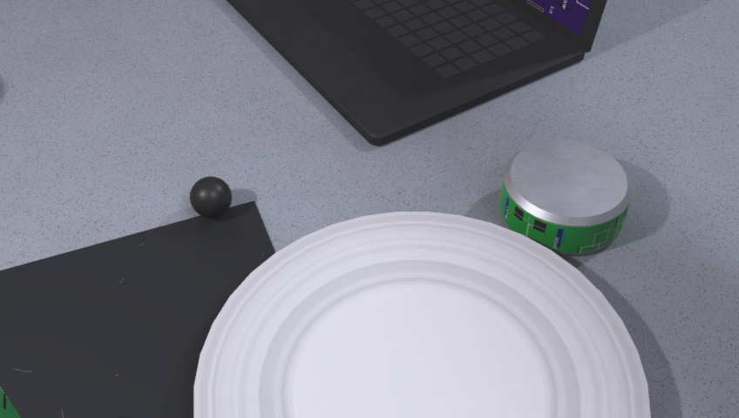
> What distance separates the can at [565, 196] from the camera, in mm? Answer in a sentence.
The can at [565, 196] sits about 489 mm away.
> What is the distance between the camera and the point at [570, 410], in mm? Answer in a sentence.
That's 407 mm.
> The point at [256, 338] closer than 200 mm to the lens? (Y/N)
N
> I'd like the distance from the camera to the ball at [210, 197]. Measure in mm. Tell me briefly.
Estimated at 509 mm.
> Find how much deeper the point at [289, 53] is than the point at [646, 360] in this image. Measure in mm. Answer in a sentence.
The point at [289, 53] is 218 mm farther back.
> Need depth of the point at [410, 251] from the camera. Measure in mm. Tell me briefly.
About 487 mm.
